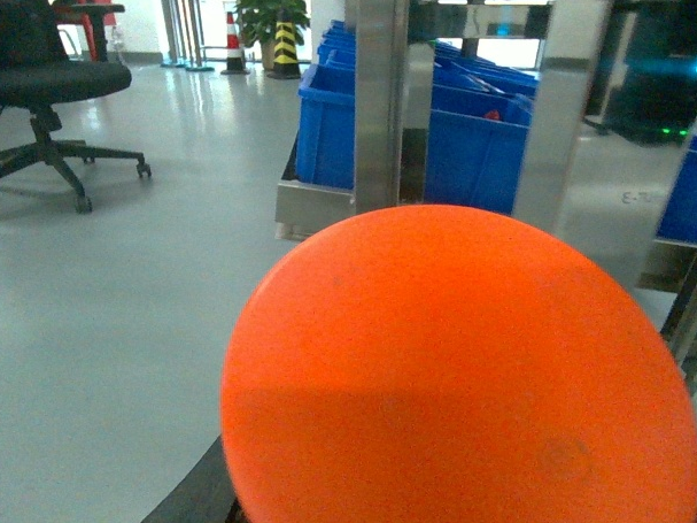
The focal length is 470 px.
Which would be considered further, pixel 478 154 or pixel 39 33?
pixel 39 33

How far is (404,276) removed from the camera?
2.80 inches

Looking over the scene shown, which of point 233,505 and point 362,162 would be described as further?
point 362,162

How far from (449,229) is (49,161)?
2.012 meters

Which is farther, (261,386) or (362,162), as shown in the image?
(362,162)

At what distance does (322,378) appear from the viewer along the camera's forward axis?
0.064 m

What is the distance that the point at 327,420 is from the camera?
61 millimetres

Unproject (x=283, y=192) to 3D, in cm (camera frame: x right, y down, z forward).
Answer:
(-11.2, -11.7, 79.5)

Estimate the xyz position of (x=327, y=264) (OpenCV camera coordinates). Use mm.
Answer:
(-3, 1, 73)

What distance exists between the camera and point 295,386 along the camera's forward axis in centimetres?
6.4

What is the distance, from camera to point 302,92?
76.1 cm

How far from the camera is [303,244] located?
79 mm

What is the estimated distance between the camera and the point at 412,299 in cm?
6.9

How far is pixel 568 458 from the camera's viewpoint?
0.057 metres

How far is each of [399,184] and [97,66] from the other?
151.8cm

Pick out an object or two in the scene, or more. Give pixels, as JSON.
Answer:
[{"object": "office chair", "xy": [46, 94]}]

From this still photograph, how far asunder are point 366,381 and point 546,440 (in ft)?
0.081

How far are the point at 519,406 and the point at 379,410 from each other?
0.062ft
